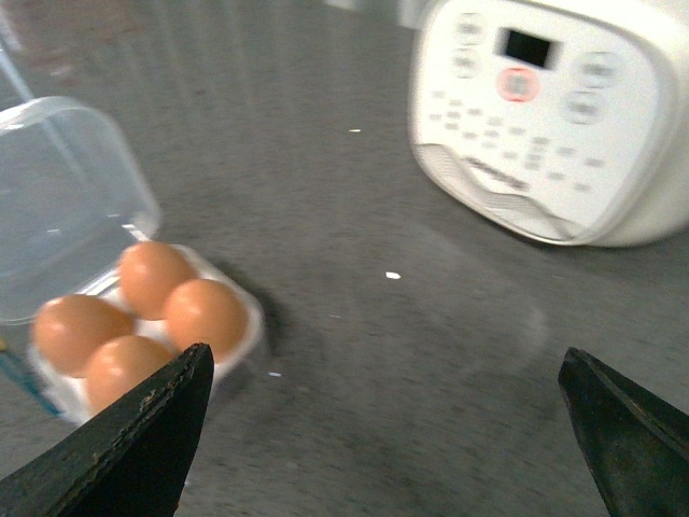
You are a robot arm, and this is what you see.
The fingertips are fourteen centimetres off the table.
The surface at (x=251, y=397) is zero centimetres above the table.
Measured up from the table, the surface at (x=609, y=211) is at six centimetres.
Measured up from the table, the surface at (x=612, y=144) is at ten centimetres.
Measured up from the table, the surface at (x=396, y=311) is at zero centimetres.
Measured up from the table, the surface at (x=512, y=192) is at five centimetres.
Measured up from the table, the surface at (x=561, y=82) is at twelve centimetres.
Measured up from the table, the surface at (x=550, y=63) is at thirteen centimetres.
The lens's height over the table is twenty-three centimetres.
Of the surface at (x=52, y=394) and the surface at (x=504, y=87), the surface at (x=504, y=87) is higher.
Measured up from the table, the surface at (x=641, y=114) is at twelve centimetres.
